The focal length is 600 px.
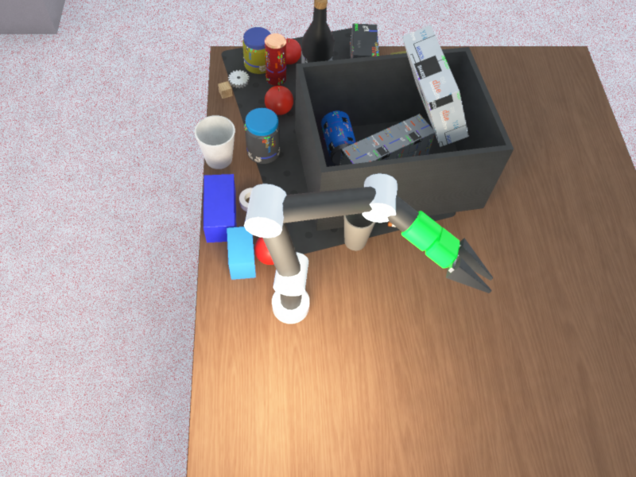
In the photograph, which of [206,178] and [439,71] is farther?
[206,178]

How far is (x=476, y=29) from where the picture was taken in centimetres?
272.2

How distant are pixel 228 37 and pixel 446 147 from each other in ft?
4.838

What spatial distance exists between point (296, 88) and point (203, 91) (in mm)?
1196

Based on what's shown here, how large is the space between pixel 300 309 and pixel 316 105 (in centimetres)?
50.5

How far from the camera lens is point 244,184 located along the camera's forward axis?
4.667 ft

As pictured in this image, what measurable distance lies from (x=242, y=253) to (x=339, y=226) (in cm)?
24.3

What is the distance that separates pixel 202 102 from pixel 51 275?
0.895m

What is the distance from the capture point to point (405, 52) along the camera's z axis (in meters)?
1.564

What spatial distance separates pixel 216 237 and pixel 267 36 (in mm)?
536

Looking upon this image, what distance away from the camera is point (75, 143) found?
2.294m

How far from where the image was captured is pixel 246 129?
54.26 inches

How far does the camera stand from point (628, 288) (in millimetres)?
1328

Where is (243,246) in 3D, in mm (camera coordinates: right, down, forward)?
(-155, 16, 1258)

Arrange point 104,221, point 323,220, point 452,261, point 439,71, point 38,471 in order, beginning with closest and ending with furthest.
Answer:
point 452,261 < point 439,71 < point 323,220 < point 38,471 < point 104,221

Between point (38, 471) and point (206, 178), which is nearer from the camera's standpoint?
point (206, 178)

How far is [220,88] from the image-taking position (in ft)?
5.044

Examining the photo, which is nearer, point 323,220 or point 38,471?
point 323,220

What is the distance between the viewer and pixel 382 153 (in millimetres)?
1288

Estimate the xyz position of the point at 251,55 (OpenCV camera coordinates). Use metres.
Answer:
(-0.170, -0.470, 1.547)

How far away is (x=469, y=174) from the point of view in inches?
50.44

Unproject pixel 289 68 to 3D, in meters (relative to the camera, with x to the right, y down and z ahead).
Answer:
(-0.076, -0.457, 1.622)

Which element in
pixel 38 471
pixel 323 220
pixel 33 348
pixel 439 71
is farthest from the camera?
pixel 33 348
